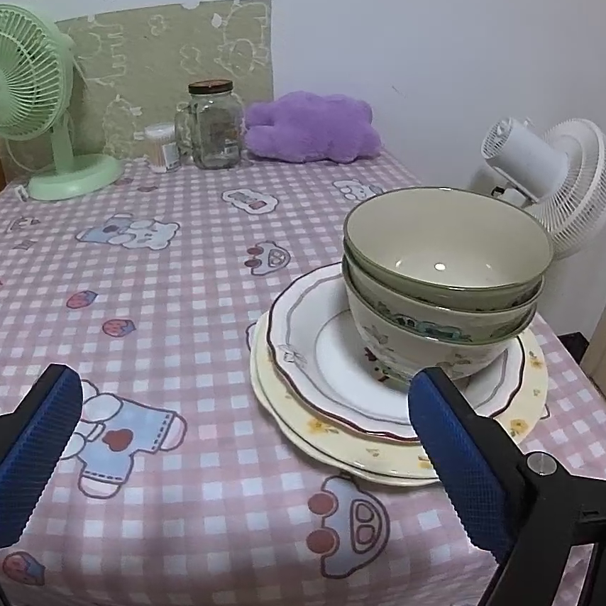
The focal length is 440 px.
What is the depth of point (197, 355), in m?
0.339
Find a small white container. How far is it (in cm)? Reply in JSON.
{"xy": [162, 153], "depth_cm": 69.4}
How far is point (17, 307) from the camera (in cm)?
40.4
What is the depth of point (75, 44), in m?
0.687
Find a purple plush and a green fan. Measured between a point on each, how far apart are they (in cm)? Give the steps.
Purple plush: at (296, 128), depth ≈ 69.5 cm
Green fan: at (13, 57), depth ≈ 49.0 cm
Offset in the image plane ≈ 40.3 cm
Depth offset = 69.5 - 49.0 = 20.5 cm
Straight-line distance = √(offset in the image plane² + depth offset²) = √(40.3² + 20.5²) = 45.2 cm
